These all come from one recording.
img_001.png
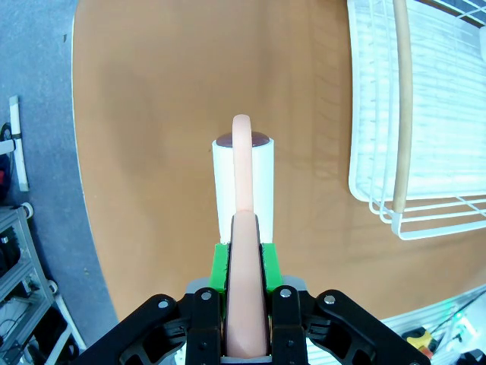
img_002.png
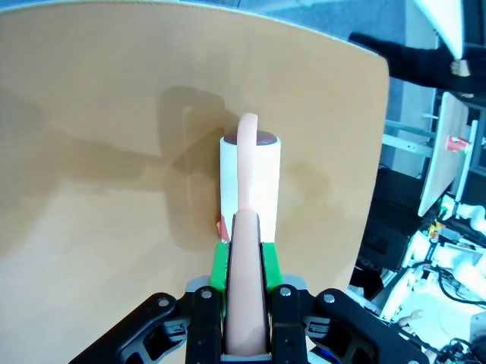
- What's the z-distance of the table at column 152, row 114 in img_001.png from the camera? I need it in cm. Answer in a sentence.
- The distance between the lens and the table at column 152, row 114 in img_001.png is 34 cm.
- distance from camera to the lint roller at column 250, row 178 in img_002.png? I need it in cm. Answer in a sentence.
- From the lens, the lint roller at column 250, row 178 in img_002.png is about 17 cm away.
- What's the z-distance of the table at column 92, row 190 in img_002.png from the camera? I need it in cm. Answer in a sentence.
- The estimated depth of the table at column 92, row 190 in img_002.png from the camera is 16 cm.
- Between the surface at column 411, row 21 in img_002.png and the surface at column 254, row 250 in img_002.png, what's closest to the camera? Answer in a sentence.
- Of the two, the surface at column 411, row 21 in img_002.png and the surface at column 254, row 250 in img_002.png, the one nearest the camera is the surface at column 254, row 250 in img_002.png.
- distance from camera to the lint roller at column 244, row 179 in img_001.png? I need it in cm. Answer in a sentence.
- The lint roller at column 244, row 179 in img_001.png has a depth from the camera of 17 cm.
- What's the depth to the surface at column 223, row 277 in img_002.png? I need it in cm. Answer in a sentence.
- The surface at column 223, row 277 in img_002.png is at a depth of 12 cm.
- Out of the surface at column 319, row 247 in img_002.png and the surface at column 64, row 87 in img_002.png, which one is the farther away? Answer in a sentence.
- When the surface at column 319, row 247 in img_002.png and the surface at column 64, row 87 in img_002.png are compared by camera distance, the farther is the surface at column 319, row 247 in img_002.png.
